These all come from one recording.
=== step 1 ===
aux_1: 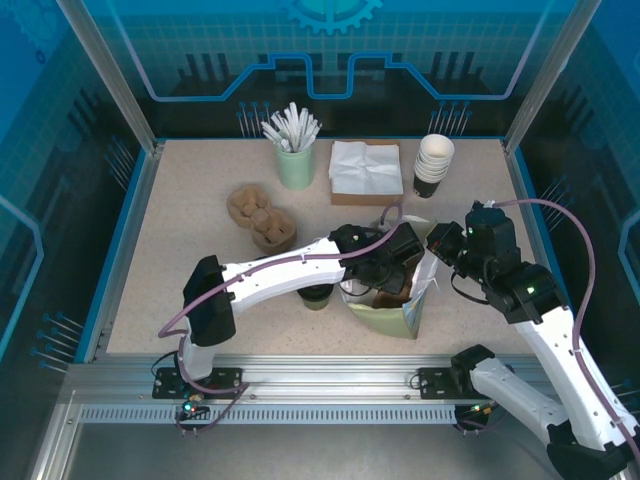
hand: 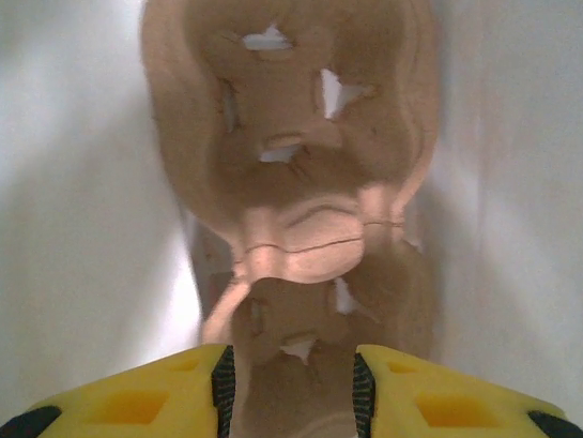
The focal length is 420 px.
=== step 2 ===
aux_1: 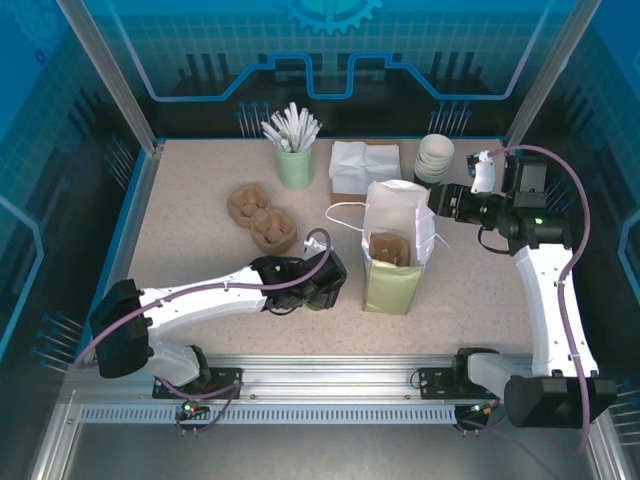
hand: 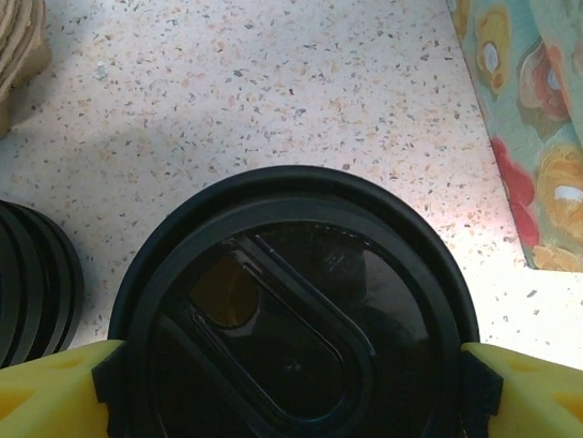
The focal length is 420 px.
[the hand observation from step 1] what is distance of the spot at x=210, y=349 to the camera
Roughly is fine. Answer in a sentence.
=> The photo places the spot at x=210, y=349 at a depth of 0.09 meters.
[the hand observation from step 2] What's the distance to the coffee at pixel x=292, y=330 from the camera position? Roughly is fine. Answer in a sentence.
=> The camera depth at the coffee at pixel x=292, y=330 is 0.09 meters.
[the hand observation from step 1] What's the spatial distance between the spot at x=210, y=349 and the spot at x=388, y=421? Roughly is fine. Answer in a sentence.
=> As the crow flies, the spot at x=210, y=349 to the spot at x=388, y=421 is 0.04 meters.
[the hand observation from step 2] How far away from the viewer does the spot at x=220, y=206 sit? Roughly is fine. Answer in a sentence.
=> From the look of it, the spot at x=220, y=206 is 0.10 meters from the camera.
